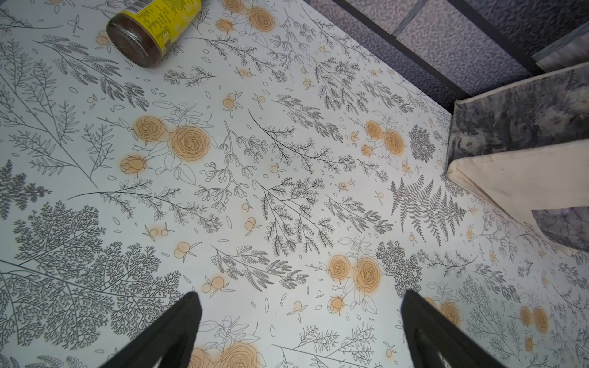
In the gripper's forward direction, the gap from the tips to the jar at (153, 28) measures 18.2 centimetres.
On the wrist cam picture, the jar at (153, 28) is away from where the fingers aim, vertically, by 12.3 centimetres up.
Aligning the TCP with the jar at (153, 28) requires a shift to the left.
